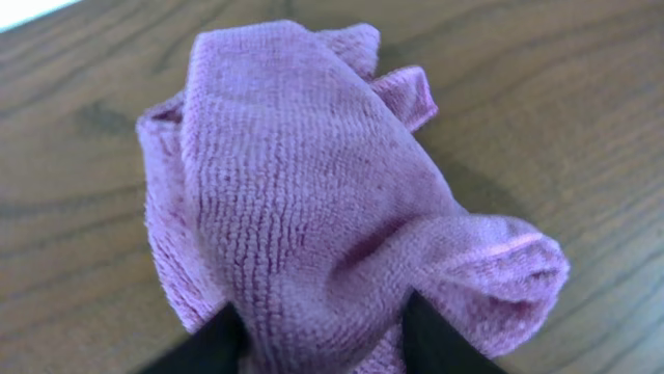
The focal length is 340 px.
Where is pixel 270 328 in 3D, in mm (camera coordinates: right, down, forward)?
(-13, 31, 73)

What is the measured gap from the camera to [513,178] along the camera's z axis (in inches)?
6.38

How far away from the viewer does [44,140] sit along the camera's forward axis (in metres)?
0.16

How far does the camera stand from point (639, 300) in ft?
0.49

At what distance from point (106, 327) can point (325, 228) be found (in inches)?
4.87

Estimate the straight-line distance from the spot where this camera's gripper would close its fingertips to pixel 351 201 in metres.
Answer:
0.03

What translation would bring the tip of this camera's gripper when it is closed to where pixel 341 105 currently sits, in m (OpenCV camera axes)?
(0.004, -0.059, 0.008)

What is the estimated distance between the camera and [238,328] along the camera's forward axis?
0.225 feet

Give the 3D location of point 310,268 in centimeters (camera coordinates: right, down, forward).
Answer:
(-0.4, 2.0, 8.3)

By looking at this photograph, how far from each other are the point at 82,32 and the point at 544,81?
0.802ft

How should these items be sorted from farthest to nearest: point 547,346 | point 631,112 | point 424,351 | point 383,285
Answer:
1. point 631,112
2. point 547,346
3. point 383,285
4. point 424,351

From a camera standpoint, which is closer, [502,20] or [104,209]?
[104,209]

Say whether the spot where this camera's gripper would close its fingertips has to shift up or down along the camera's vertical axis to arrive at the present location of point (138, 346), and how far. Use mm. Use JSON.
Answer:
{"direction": "down", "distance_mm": 35}

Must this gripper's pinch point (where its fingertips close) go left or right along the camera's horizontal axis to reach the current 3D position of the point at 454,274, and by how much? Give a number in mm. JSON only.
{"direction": "right", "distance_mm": 39}

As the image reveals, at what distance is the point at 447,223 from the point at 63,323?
0.547 ft

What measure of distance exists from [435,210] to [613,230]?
0.352 feet

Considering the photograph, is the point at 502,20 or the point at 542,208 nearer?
the point at 542,208

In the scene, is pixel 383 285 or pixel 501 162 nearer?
pixel 383 285

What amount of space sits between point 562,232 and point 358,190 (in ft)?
0.39

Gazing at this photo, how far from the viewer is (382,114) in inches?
4.25

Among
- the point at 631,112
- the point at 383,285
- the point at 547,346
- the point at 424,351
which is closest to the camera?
the point at 424,351

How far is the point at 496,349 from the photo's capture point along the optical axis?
0.401 ft

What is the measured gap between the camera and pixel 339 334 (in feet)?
0.25

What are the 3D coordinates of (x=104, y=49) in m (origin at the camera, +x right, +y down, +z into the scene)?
(-0.118, -0.071, 0.175)

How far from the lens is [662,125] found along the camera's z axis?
168 mm

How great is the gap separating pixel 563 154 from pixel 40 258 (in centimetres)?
25.3

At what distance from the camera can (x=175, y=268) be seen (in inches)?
4.81
